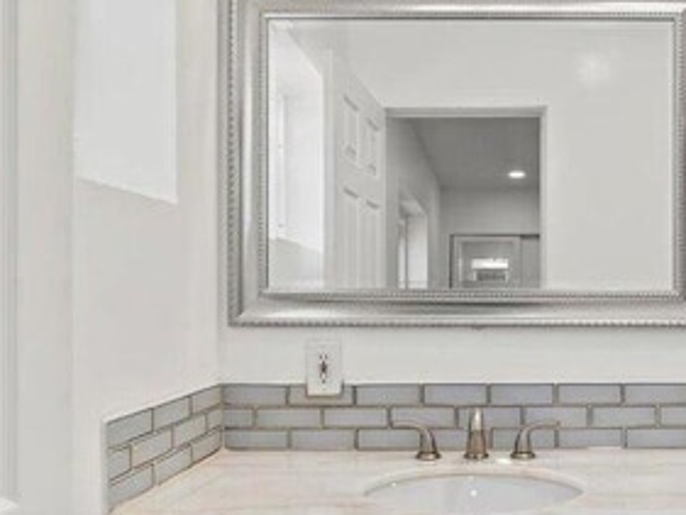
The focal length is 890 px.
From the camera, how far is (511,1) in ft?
6.52

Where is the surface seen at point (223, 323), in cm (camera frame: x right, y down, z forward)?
(-26, 15, 207)

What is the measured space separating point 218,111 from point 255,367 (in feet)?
1.89

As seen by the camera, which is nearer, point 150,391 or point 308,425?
point 150,391

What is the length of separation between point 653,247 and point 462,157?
470mm

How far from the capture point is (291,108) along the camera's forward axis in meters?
2.08

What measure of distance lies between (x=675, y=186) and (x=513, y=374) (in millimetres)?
552

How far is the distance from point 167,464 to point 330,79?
0.91 meters

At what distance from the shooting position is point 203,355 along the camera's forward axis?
1970mm

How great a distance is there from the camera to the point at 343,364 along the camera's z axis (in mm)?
2022

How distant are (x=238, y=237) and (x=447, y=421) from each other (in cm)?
62

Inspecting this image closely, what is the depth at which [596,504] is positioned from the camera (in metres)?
1.46

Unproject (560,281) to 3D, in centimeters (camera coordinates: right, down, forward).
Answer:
(49, 5, 195)

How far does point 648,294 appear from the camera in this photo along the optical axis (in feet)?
6.25

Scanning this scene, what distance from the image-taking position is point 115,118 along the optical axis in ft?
5.79

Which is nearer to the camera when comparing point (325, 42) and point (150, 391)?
point (150, 391)

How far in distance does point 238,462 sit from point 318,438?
0.19 meters

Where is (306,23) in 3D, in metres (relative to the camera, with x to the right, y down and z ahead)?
(-0.07, -0.52, 2.07)

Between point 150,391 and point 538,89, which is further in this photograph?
point 538,89

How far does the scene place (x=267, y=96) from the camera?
2085 millimetres

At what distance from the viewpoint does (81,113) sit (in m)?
1.69
